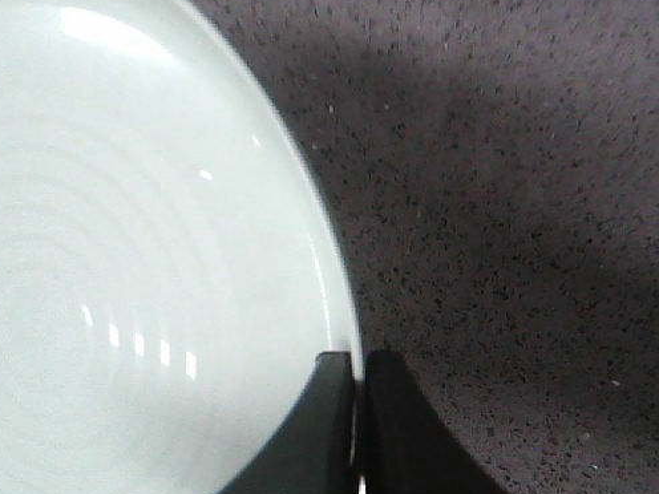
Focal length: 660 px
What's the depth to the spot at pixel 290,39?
around 29.0 cm

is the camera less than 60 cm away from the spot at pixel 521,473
yep

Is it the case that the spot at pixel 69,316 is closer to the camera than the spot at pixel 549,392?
yep

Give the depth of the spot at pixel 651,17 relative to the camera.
around 26.9 cm

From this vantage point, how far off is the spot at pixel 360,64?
around 28.4 cm

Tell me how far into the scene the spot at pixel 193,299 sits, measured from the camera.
around 15.0 cm

